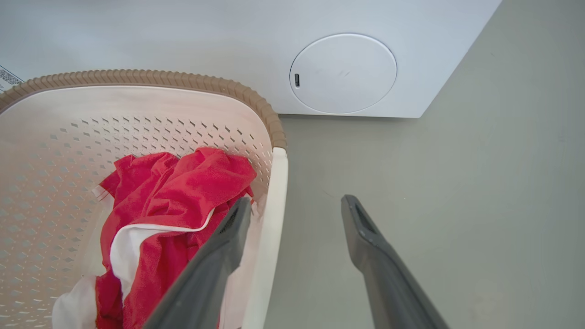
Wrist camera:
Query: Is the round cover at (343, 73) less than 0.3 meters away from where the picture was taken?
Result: Yes.
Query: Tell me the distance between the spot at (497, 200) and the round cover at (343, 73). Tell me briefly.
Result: The distance from the spot at (497, 200) to the round cover at (343, 73) is 0.224 meters.
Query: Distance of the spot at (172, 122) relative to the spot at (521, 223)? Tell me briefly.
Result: The Euclidean distance from the spot at (521, 223) to the spot at (172, 122) measures 0.378 meters.
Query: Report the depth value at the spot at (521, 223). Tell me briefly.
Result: The depth of the spot at (521, 223) is 0.232 meters.
